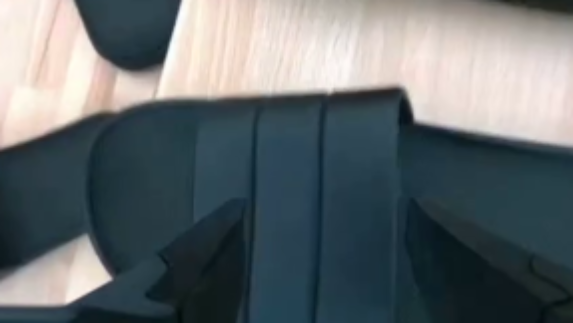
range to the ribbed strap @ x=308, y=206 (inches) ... 5.9
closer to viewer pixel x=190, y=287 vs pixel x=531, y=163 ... pixel x=190, y=287
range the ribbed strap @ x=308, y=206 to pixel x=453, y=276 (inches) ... 2.9
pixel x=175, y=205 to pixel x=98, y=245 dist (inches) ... 1.5
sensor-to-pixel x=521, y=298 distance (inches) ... 2.4
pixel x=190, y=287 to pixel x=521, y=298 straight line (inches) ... 1.9
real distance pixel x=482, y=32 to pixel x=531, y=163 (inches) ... 2.8
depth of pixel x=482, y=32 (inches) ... 7.9
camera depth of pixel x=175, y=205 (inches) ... 7.2
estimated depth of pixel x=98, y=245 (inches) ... 7.2
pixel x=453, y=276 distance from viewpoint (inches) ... 3.2
